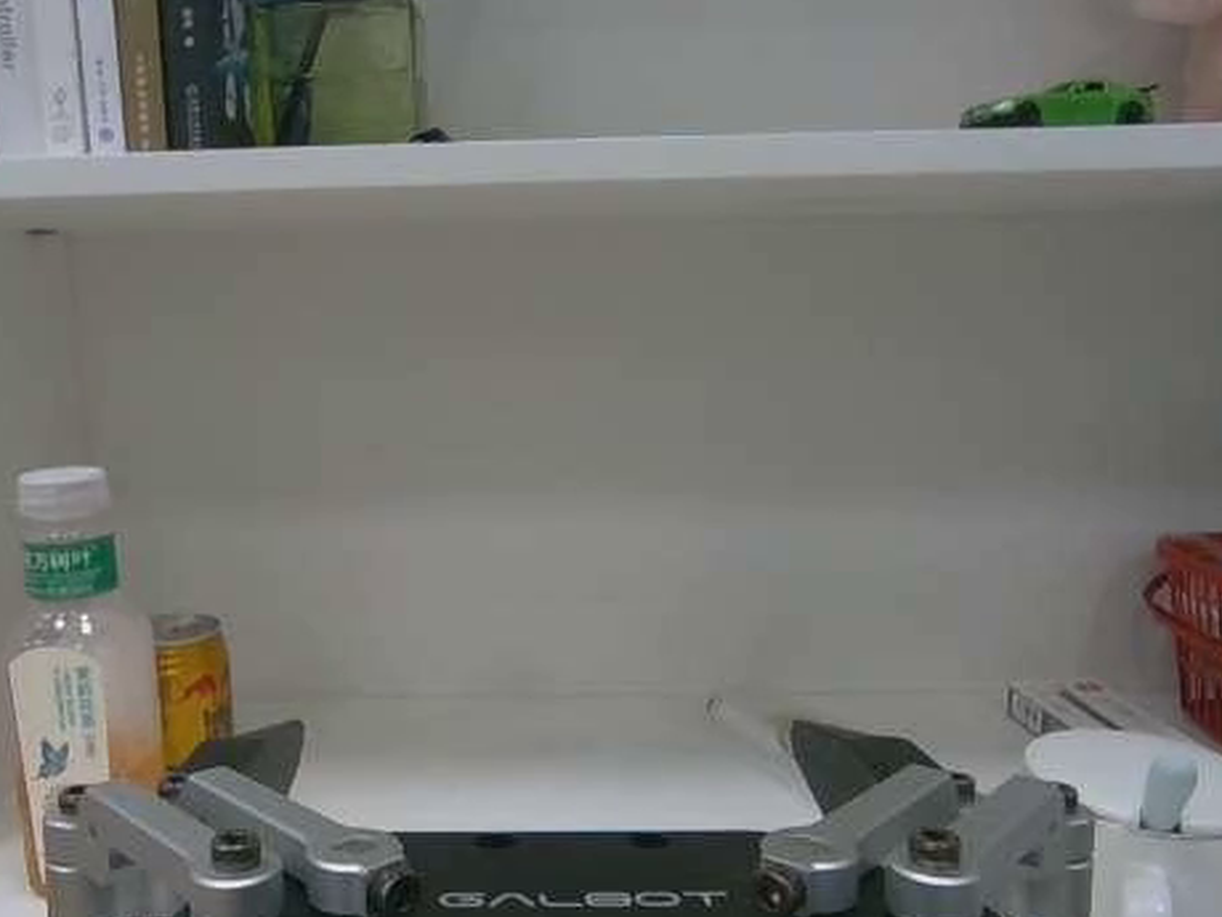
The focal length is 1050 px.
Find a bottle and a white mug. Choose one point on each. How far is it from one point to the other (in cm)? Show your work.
Bottle: at (81, 700), depth ≈ 47.6 cm
White mug: at (1143, 886), depth ≈ 36.6 cm
Gap across the image ≈ 42.0 cm
Depth gap = 47.6 - 36.6 = 11.0 cm
Straight-line distance = √(gap across the image² + depth gap²) = √(42.0² + 11.0²) = 43.4 cm
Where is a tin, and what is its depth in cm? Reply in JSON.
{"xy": [192, 687], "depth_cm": 60.4}
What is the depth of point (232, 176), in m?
0.456
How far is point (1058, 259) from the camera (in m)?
0.673
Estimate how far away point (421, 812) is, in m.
0.582
